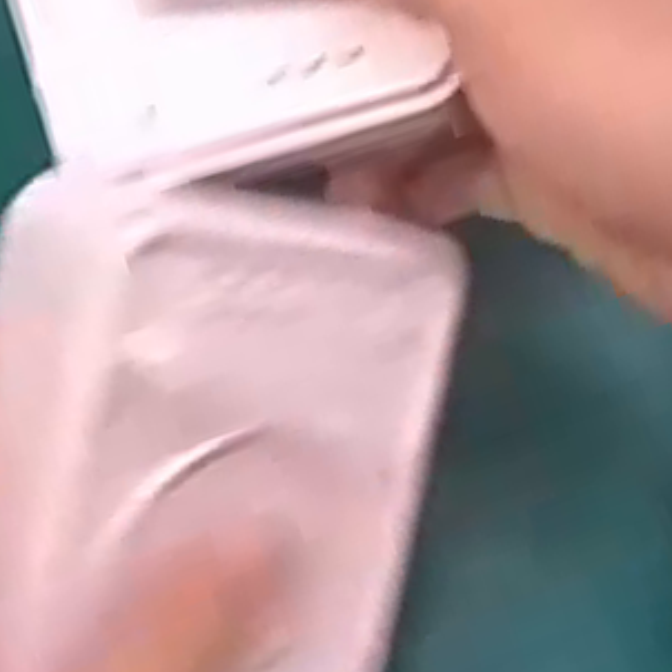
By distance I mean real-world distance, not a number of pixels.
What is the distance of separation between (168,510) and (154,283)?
0.151ft

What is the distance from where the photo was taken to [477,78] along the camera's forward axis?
340mm

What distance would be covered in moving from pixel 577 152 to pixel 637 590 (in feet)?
0.576

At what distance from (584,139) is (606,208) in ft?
0.053

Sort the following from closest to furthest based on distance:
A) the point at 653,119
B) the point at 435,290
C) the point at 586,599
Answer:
the point at 653,119 → the point at 435,290 → the point at 586,599

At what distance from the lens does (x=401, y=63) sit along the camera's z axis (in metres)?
0.365

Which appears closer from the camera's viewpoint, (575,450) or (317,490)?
(317,490)

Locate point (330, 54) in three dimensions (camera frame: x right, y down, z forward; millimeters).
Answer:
(-1, -65, 364)

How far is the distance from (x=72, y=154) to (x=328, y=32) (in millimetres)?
64

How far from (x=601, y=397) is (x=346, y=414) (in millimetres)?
164

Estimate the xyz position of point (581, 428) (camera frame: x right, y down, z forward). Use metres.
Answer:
(0.077, 0.029, 0.497)

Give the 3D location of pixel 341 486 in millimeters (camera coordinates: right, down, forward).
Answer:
(1, 33, 358)

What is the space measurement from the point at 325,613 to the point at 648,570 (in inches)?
5.61

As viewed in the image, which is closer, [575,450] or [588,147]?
[588,147]

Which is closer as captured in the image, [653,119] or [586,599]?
[653,119]

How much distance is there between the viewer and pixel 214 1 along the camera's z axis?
14.35 inches

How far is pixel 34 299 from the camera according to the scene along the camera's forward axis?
0.334 m

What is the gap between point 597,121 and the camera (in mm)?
336

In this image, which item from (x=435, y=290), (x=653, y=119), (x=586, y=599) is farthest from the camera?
(x=586, y=599)

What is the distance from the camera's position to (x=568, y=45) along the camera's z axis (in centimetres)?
33.5

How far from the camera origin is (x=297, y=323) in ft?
1.129

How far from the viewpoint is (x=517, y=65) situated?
1.106ft

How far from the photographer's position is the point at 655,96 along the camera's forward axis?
1.092 feet
